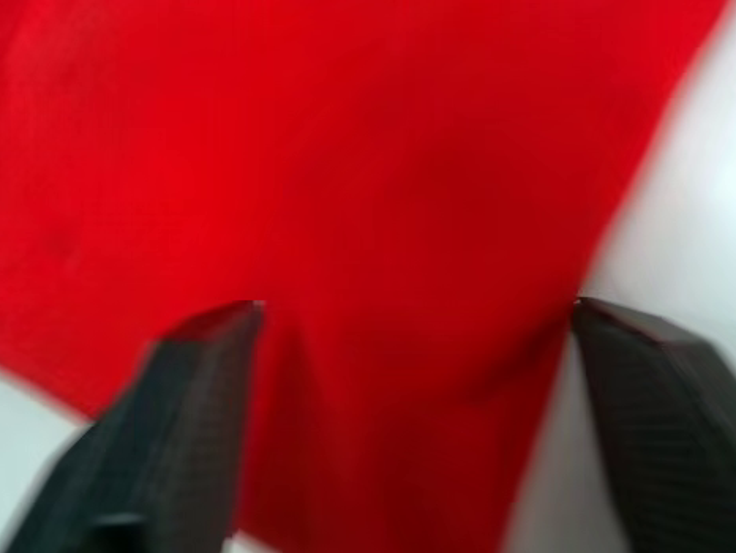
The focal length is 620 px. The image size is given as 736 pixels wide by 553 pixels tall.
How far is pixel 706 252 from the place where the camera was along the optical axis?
9.1cm

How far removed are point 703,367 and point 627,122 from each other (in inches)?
1.78

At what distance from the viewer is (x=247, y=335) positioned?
9.6cm

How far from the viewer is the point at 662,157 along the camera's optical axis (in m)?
0.097

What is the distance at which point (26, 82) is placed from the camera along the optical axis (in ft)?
0.595

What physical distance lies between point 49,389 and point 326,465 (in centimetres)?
8.7

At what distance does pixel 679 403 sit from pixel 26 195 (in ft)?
0.552

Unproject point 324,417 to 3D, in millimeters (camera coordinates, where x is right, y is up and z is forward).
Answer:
(-7, -23, 104)

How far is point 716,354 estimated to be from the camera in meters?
0.074

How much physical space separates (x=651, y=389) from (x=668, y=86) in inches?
2.05

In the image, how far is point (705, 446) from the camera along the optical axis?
64 mm

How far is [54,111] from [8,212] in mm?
31

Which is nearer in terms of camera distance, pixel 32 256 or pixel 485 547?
pixel 485 547

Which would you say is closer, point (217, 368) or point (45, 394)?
point (217, 368)

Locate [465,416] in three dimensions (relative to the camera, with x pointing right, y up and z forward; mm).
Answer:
(15, -22, 97)

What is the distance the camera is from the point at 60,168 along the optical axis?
0.168 m

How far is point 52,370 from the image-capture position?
0.153 meters

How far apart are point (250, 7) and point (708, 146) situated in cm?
10.3

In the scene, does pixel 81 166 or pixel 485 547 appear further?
pixel 81 166

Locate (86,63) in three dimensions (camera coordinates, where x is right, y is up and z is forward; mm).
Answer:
(-78, 59, 171)

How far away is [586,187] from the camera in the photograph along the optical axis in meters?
0.099
